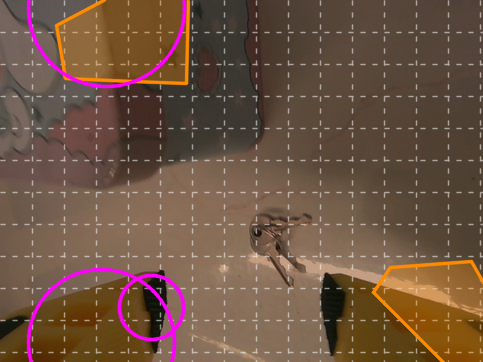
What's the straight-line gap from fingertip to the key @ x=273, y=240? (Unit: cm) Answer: about 4.7 cm
